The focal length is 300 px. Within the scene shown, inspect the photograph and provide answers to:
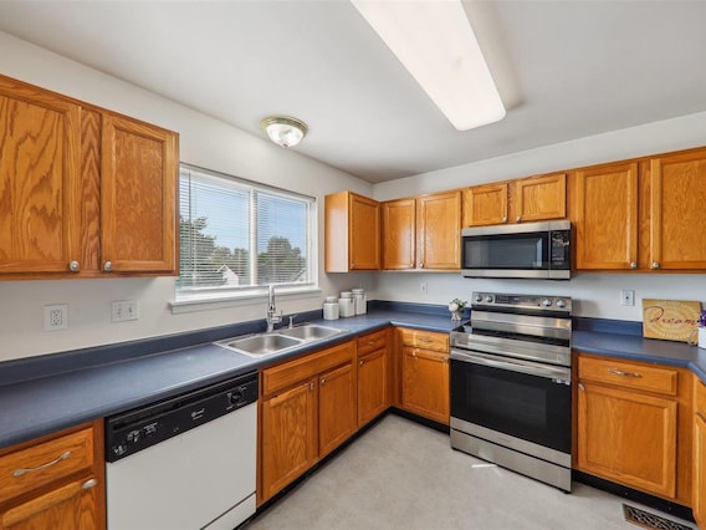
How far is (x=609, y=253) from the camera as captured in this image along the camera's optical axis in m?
2.11

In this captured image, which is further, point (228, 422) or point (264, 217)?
point (264, 217)

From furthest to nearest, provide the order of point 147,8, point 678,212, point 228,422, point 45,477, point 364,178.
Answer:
point 364,178 > point 678,212 > point 228,422 > point 147,8 > point 45,477

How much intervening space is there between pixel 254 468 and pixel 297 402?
41cm

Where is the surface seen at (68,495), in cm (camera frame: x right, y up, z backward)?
(-102, -83, -112)

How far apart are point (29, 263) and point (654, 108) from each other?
3.57m

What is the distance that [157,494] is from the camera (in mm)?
1333

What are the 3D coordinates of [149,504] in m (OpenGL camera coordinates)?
(-0.86, -1.02, -1.31)

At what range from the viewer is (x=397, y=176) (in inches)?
137

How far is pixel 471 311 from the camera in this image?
9.44ft

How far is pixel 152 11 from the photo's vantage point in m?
1.29

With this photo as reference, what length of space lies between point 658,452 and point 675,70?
2.15 meters

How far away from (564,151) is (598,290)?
3.92 feet

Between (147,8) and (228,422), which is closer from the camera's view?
(147,8)

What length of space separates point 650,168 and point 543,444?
6.44 feet

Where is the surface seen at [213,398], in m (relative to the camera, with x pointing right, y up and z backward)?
(-0.69, -0.66, -1.52)

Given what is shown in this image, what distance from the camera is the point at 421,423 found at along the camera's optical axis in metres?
2.75

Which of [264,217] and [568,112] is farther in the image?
[264,217]

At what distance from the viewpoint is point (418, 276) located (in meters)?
3.39

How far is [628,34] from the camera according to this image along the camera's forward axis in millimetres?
1364

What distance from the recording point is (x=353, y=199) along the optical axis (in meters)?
2.99

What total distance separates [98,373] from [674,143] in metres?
3.87

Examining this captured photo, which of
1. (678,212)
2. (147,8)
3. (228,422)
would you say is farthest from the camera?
(678,212)
